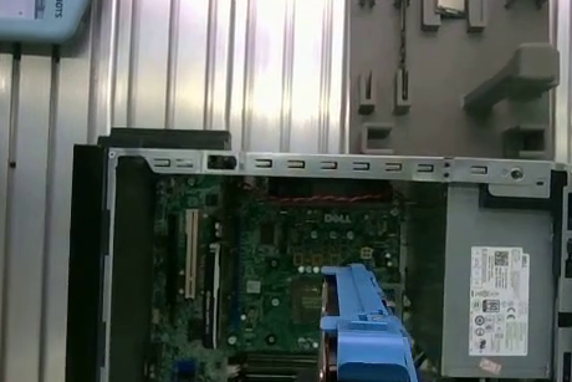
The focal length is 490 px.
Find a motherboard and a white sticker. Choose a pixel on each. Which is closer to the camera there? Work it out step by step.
Motherboard: at (245, 246), depth ≈ 49.1 cm
White sticker: at (499, 269), depth ≈ 35.3 cm
Depths: 35.3 < 49.1
Closer to the camera: white sticker
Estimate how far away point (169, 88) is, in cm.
50.8
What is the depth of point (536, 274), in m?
0.353
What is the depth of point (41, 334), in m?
0.501
